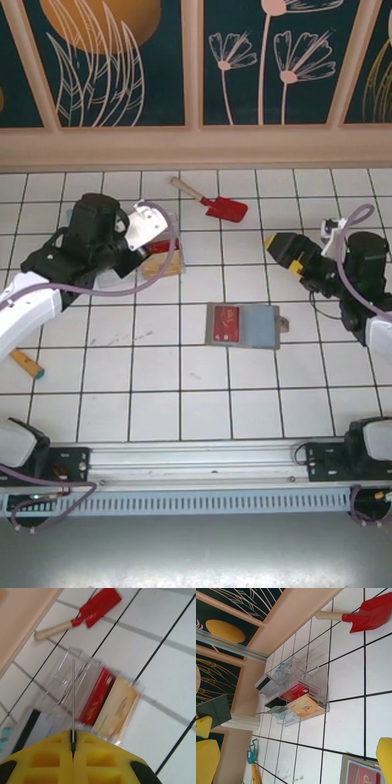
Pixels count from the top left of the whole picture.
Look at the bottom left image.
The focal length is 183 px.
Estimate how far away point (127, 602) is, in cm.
37.1
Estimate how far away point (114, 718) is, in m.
0.273
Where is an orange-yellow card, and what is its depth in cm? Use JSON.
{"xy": [118, 706], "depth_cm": 27.3}
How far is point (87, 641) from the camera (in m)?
0.386
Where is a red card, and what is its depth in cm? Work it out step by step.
Pixel: (98, 696)
Endpoints: (85, 723), (109, 671)
Size in the image = sqrt((109 - 85)**2 + (723 - 671)**2) = 57 px
True size ~ 8.4 cm
Depth = focal length * true size / size in the image = 183 * 8.4 / 57 = 27.0 cm
